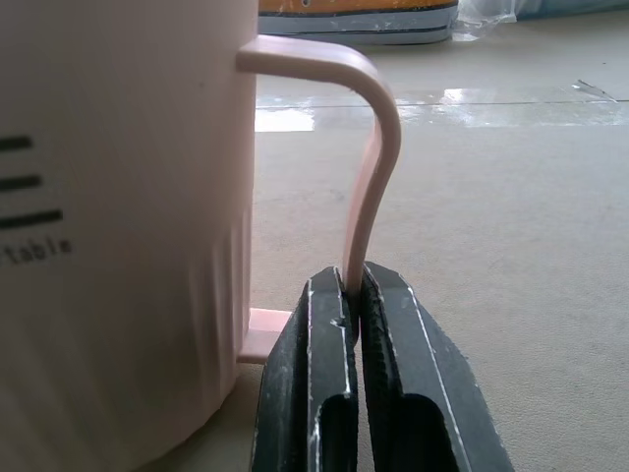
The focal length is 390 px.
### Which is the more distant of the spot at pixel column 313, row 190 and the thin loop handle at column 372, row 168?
spot at pixel column 313, row 190

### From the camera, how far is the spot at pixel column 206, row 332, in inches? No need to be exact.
3

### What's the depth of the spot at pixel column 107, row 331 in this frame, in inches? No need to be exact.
3

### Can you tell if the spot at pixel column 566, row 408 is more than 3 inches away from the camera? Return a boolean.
True

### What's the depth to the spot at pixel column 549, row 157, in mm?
208

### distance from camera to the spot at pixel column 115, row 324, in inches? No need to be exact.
3

